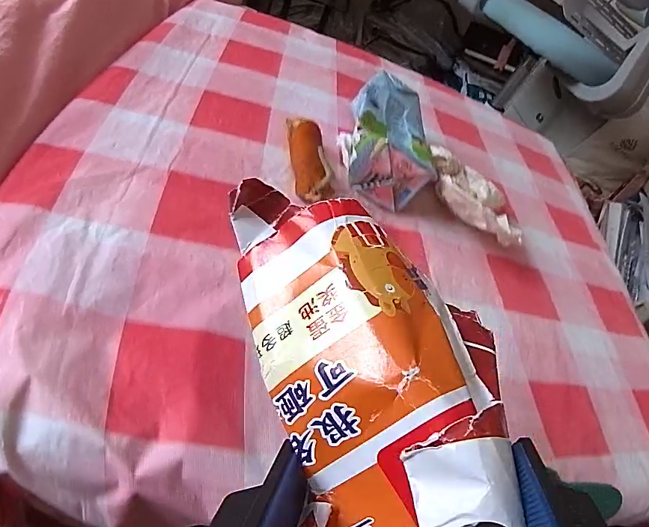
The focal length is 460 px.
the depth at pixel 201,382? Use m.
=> 0.181 meters
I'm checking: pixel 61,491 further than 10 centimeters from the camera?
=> yes
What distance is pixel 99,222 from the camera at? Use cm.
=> 21.7 centimeters
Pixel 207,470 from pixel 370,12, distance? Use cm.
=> 159.3 centimeters
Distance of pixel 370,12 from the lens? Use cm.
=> 142.6 centimeters
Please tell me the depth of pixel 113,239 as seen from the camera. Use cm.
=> 21.4 centimeters
